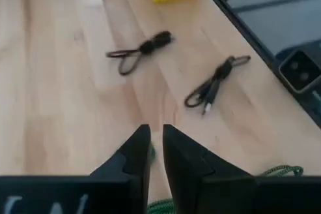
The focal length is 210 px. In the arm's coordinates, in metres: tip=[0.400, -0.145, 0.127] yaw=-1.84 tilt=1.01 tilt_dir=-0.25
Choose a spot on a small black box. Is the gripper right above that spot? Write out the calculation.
Small black box: at (299, 67)
Going straight down, the gripper lands at: (152, 196)
Gap right in the image ≈ 0.182 m
Gap up in the image ≈ 0.133 m
Image right, in the arm's axes = (cos(yaw), sin(yaw)) = (cos(-1.84), sin(-1.84)) = (-0.266, -0.964)
Image up, in the arm's axes = (-sin(yaw), cos(yaw)) = (0.964, -0.266)
Move = gap right × image right + gap up × image up = 0.182 × (-0.266, -0.964) + 0.133 × (0.964, -0.266) = (0.080, -0.211) m
Goal = tip + move = (0.400, -0.145) + (0.080, -0.211) = (0.480, -0.356) m
Distance to move = √(0.080² + (-0.211)²) = 0.226 m
Lined up (within 0.02 m)? 0.226 ≥ 0.02, so no
